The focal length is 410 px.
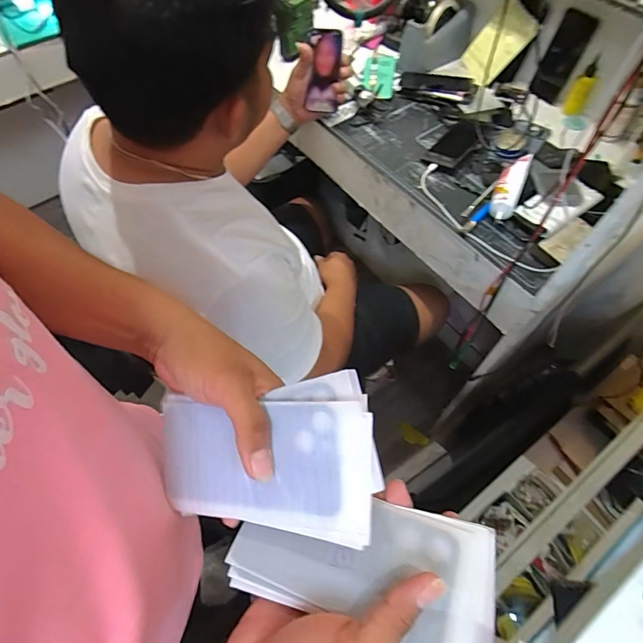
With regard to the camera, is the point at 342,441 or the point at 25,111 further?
the point at 25,111

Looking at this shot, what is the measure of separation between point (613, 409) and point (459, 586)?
2.891 ft

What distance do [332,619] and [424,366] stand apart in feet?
3.734

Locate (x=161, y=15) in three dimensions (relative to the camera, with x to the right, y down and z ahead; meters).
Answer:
(-0.129, -0.248, 0.335)

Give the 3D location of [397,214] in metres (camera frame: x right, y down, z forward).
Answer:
(0.154, -0.216, 0.835)

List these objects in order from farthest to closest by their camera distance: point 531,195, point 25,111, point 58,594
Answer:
1. point 25,111
2. point 531,195
3. point 58,594

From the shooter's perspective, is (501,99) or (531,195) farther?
(501,99)

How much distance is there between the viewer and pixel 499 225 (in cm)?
72.2

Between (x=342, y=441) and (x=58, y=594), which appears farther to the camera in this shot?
(x=342, y=441)

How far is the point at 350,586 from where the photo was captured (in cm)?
26.3

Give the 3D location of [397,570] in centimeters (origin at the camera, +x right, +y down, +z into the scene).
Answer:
(4.9, 15.9, 26.5)

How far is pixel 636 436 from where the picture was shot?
27.51 inches

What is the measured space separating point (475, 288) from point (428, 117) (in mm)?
400

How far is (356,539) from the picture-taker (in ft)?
0.832

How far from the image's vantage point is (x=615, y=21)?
30.54 inches

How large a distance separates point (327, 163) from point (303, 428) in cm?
79.4

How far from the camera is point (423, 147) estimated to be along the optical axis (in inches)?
33.30

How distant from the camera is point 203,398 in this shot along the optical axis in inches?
10.89

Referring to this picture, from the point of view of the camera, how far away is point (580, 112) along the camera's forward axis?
2.865ft

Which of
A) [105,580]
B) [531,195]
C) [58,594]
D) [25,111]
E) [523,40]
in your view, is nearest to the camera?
[58,594]

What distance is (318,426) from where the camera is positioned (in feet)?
0.871

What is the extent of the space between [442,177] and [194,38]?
56.3cm

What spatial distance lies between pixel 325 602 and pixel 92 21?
1.619ft
